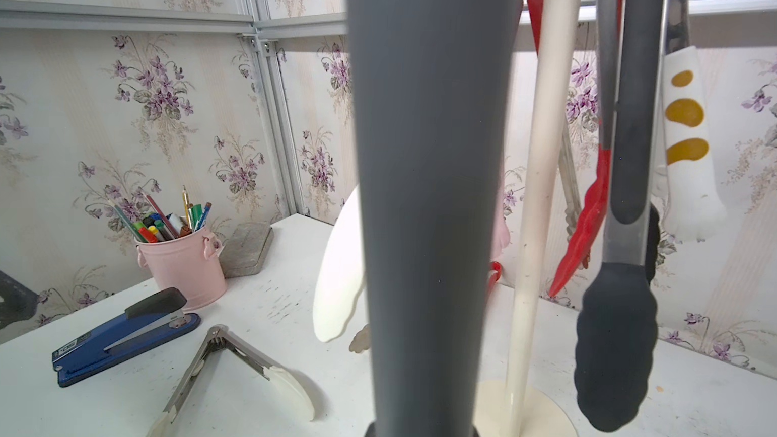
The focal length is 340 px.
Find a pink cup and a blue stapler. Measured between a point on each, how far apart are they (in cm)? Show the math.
Pink cup: at (183, 261), depth ≈ 50.7 cm
Blue stapler: at (153, 322), depth ≈ 46.7 cm
Difference in the image plane ≈ 7.8 cm
Depth difference = 50.7 - 46.7 = 4.0 cm
Total distance = √(difference in the image plane² + depth difference²) = √(7.8² + 4.0²) = 8.8 cm
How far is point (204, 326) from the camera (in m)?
0.506
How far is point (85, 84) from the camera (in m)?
0.532
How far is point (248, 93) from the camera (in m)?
0.737
